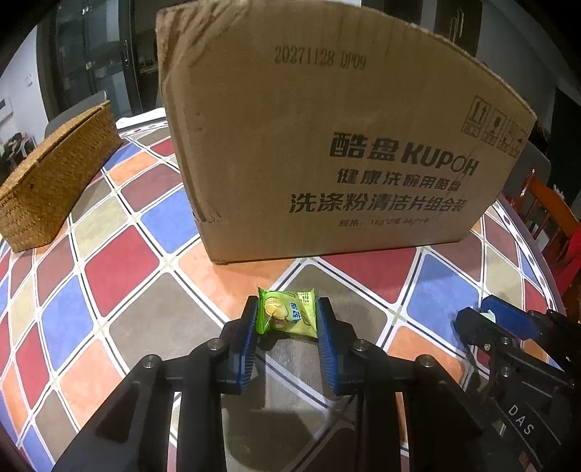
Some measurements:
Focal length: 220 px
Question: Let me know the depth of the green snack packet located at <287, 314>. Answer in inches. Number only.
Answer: 4.3

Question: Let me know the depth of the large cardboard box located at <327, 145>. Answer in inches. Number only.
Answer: 3.4

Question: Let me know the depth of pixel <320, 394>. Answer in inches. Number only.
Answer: 4.0

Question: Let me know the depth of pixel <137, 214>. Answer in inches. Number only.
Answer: 7.1

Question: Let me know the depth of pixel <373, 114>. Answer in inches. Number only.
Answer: 2.9

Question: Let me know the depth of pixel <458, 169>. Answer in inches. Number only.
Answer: 3.9

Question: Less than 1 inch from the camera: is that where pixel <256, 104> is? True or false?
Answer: False

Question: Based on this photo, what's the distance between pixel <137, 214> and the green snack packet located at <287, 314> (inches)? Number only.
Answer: 6.9

